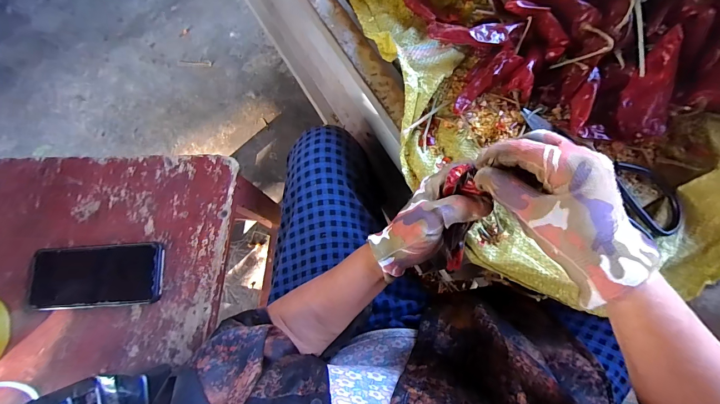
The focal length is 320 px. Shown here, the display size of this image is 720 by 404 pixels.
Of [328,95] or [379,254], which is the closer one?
[379,254]

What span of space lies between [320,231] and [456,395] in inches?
9.22

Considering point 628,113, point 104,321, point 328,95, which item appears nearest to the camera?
point 628,113

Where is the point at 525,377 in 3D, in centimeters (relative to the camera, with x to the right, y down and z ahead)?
(15.7, 16.6, 30.5)

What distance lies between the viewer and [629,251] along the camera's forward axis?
20.7 cm

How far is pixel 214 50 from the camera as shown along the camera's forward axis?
1.152m

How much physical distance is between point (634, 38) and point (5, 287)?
77.7 centimetres

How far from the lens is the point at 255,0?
0.783 metres

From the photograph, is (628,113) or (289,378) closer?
(289,378)

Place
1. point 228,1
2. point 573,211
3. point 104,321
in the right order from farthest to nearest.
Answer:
point 228,1
point 104,321
point 573,211

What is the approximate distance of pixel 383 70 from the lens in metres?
0.412

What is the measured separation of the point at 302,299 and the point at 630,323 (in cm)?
27.6

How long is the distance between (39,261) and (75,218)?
0.066 m

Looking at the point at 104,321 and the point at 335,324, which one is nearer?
the point at 335,324

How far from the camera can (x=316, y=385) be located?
0.891 ft

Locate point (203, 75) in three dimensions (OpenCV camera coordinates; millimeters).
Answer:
(-541, -439, 1111)

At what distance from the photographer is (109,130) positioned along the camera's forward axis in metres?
1.173

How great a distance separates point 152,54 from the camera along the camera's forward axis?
4.054 ft

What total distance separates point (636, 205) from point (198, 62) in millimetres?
1279

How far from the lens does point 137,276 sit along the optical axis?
0.413 meters

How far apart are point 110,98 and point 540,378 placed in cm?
155.7

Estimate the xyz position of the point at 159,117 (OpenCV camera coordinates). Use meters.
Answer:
(-0.708, -0.299, 1.132)

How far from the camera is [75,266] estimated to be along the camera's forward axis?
0.417 metres
